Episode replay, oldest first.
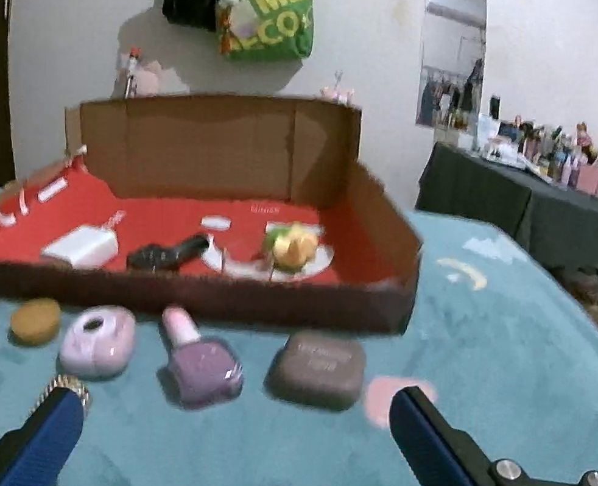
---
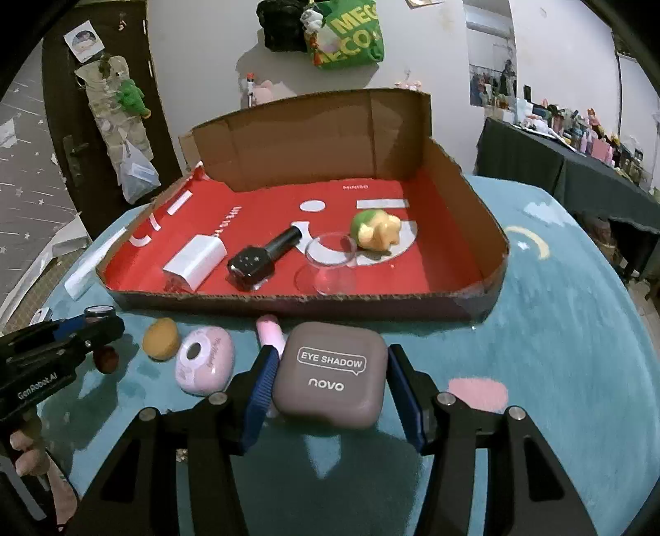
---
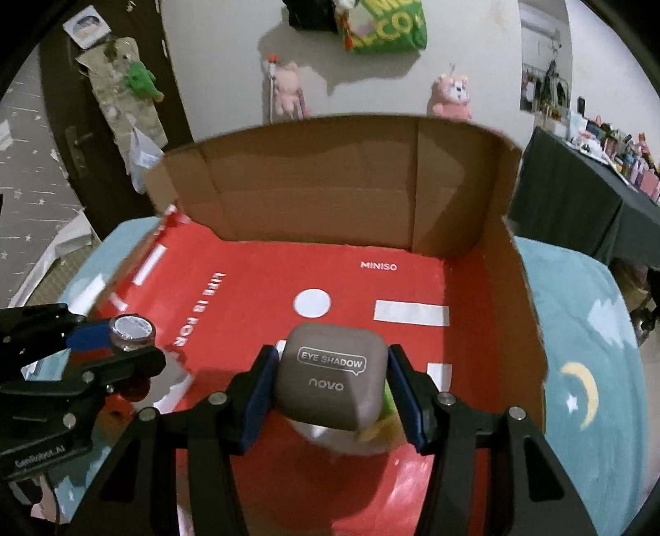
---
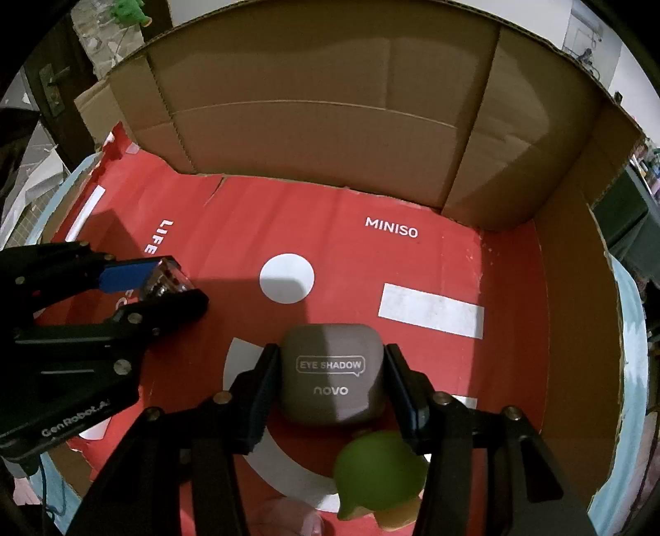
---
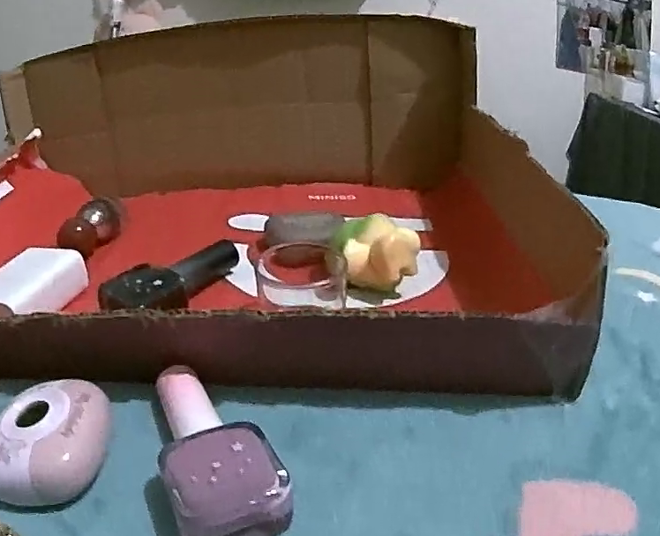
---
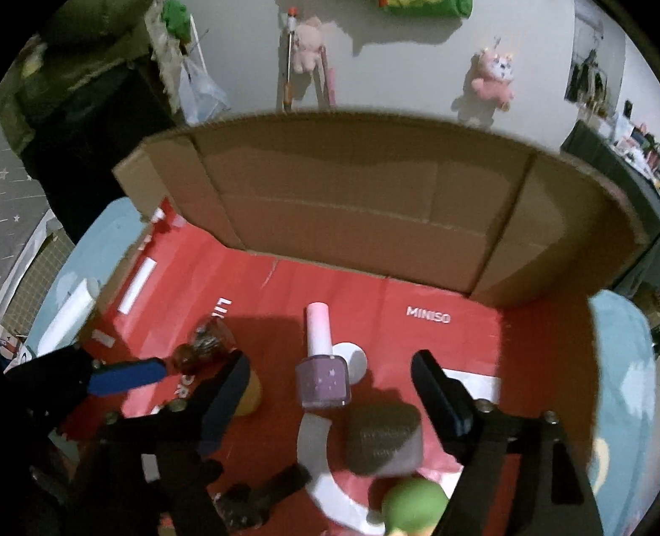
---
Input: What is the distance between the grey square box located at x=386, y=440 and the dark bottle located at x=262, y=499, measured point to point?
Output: Looks like 87 mm.
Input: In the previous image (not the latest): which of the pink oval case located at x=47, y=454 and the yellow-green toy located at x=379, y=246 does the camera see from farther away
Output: It's the yellow-green toy.
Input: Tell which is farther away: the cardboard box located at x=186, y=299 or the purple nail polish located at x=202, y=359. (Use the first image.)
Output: The cardboard box, it's more distant.
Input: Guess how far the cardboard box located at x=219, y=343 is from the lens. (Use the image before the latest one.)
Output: Roughly 187 mm from the viewpoint.
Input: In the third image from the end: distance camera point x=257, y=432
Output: That's 71 mm.
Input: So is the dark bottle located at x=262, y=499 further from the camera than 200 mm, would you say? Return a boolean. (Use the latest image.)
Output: false
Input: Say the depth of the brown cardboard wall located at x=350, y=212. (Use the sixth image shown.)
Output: Depth: 168 mm.
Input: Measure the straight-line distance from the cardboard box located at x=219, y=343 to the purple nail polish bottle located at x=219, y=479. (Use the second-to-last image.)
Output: About 57 mm apart.
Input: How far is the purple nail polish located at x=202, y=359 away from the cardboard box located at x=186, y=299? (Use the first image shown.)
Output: Looks like 56 mm.
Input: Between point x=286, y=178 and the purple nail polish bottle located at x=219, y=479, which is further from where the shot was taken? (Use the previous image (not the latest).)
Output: My answer is point x=286, y=178.
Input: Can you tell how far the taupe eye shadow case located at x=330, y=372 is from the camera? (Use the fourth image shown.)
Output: Maybe 103 mm.
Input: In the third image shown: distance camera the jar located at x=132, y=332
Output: About 106 mm from the camera.
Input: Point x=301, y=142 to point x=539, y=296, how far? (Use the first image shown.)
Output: Around 327 mm.
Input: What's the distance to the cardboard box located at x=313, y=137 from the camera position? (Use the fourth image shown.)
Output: I'd say 139 mm.
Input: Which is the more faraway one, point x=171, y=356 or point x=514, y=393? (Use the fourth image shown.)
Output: Point x=171, y=356, it's more distant.
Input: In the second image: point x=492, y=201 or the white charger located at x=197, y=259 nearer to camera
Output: The white charger located at x=197, y=259 is closer.
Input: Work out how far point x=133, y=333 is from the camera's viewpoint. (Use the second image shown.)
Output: Looks like 194 mm.
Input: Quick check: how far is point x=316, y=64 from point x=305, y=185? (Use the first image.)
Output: Straight line: 1039 mm.
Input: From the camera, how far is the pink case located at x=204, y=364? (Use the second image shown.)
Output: Approximately 141 mm.
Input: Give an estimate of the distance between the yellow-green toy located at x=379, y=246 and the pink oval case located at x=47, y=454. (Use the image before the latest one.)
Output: Estimated: 171 mm.
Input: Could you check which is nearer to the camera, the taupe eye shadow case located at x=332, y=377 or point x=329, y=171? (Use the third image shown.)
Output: The taupe eye shadow case located at x=332, y=377 sits closer.
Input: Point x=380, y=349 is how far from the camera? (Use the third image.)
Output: 107 mm.
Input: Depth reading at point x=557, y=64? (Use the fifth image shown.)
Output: Maybe 1295 mm.
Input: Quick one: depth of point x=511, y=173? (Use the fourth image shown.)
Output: Depth: 109 mm.
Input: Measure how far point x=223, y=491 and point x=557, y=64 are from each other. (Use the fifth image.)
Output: Close to 1466 mm.
